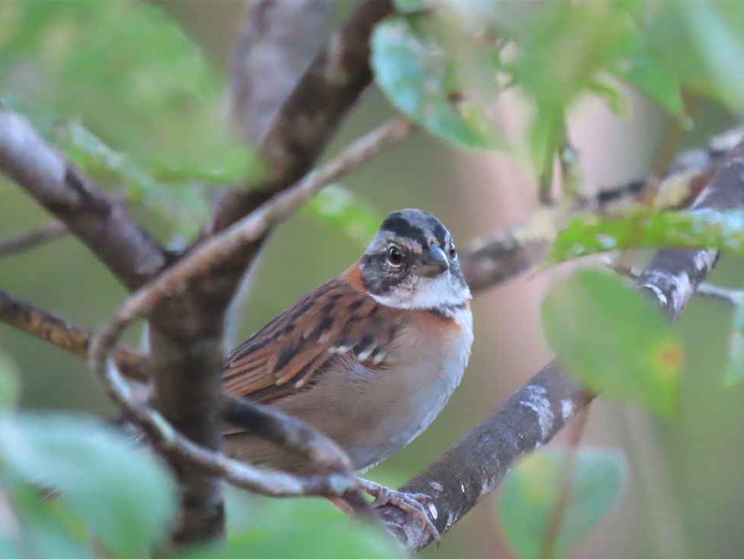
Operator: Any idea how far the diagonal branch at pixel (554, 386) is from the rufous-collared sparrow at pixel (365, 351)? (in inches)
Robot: 2.8
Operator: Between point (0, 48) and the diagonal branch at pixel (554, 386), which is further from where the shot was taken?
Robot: diagonal branch at pixel (554, 386)
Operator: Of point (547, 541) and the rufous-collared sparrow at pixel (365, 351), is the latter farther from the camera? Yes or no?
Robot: yes
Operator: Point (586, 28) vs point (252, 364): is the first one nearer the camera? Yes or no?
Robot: yes
